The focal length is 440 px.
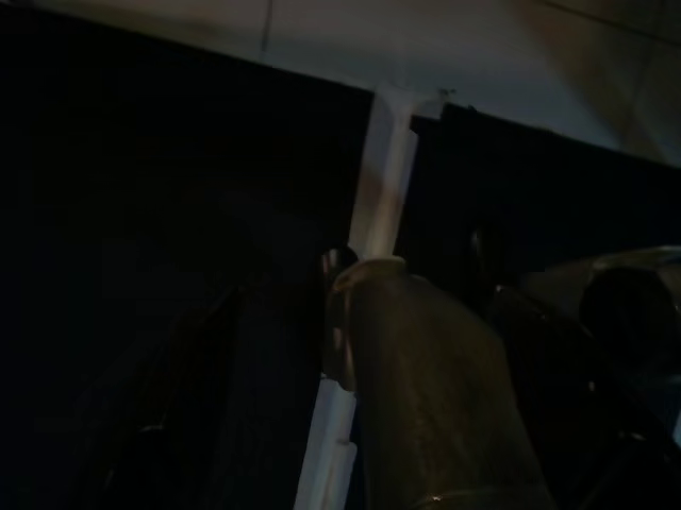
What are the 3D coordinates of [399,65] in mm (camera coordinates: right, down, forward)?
(75, -262, 601)

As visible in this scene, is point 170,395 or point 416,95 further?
point 416,95

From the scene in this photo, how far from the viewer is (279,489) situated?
65.4 centimetres

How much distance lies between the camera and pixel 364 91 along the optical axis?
0.60 metres

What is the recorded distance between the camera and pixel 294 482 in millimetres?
657

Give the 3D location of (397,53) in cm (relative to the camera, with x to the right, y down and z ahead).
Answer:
(7.2, -27.8, 59.9)

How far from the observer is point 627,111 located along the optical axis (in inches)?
26.88

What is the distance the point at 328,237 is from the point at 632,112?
0.53m

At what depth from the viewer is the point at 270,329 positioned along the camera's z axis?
0.62m

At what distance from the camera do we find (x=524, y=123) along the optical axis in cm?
64.4

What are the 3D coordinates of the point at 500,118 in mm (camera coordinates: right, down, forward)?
(228, -199, 635)

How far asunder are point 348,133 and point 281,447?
47.0 cm

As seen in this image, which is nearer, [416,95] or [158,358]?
[158,358]

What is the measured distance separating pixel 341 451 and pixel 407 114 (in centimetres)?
51.3

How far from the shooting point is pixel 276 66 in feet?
1.89

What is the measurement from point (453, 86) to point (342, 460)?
22.97 inches

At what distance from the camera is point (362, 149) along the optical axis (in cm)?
60.7

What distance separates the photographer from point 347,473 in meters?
0.67

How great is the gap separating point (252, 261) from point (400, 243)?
213 millimetres

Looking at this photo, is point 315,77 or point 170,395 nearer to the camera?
point 170,395

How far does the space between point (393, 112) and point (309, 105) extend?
118 millimetres
